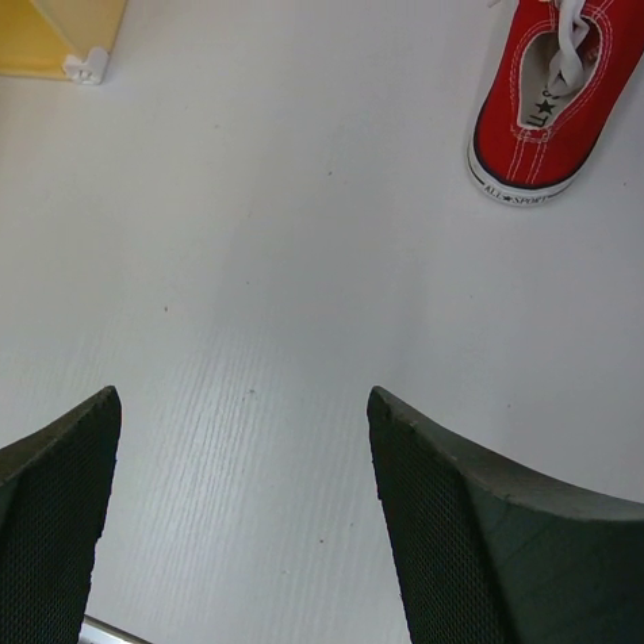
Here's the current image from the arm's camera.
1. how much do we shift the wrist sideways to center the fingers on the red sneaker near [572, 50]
It's 6.9 in right.
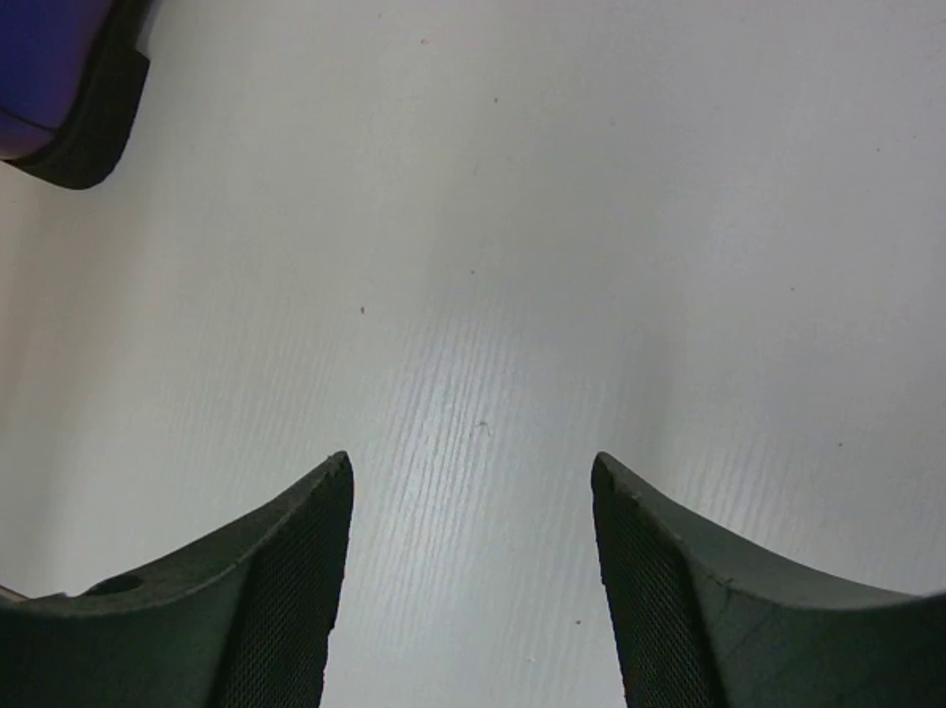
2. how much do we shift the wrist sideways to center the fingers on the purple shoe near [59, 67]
It's 8.1 in left.
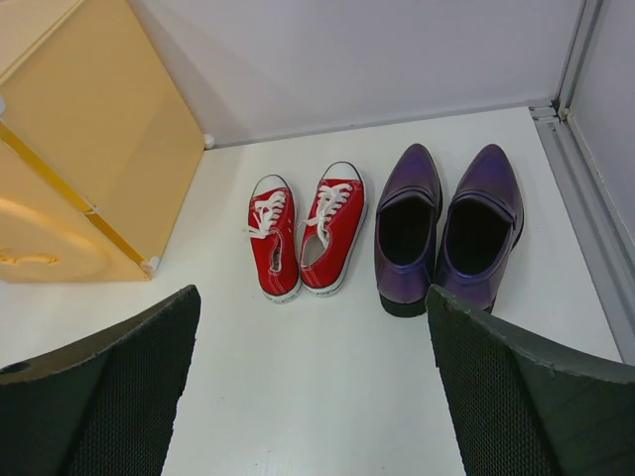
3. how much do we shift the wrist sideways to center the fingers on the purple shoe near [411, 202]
It's 5.3 in right.
